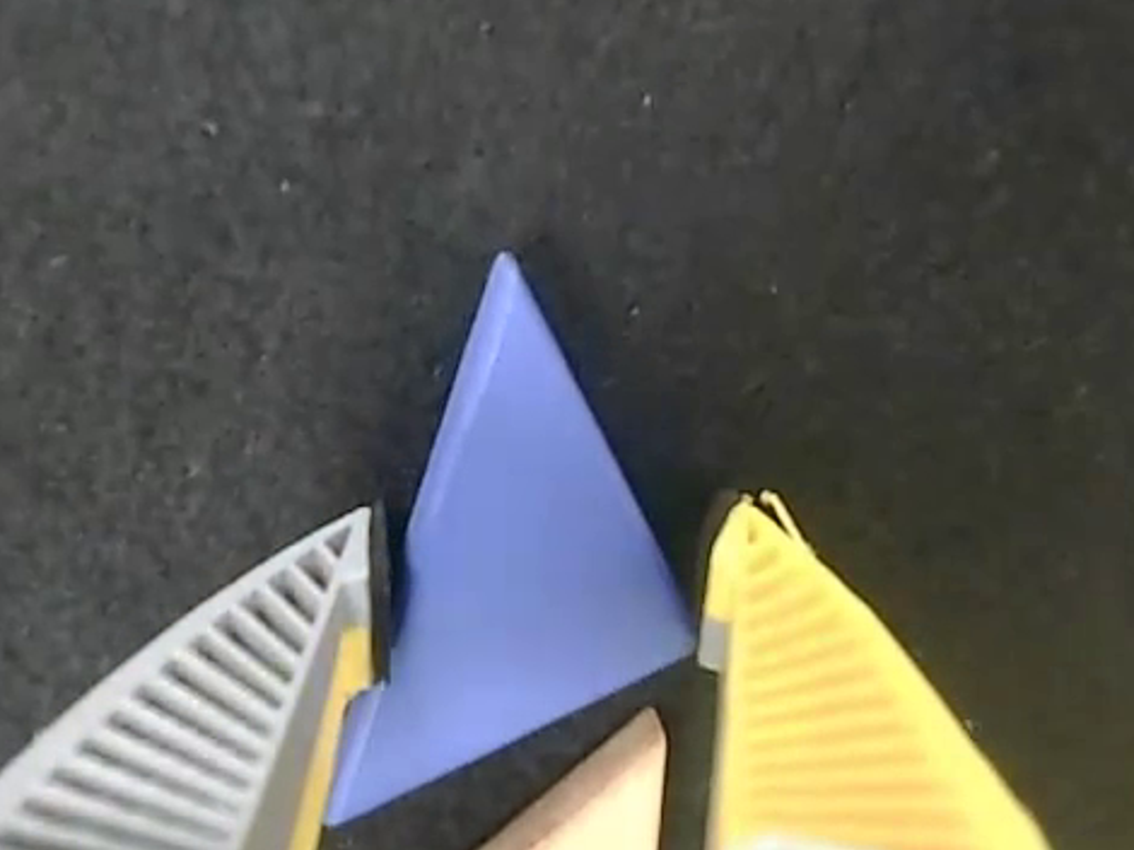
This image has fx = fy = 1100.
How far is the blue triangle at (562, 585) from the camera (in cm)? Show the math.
Physical span ≈ 3.1 cm
Edges: (407, 535), (690, 626)
Span in pixels = sqrt((690 - 407)^2 + (626 - 535)^2) = 297 px
Depth = focal length * physical span / span in pixels = 1100 * 3.1 / 297 = 11.5 cm
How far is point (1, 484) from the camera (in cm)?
11.0
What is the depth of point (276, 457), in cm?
10.9
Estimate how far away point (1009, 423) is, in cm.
10.9
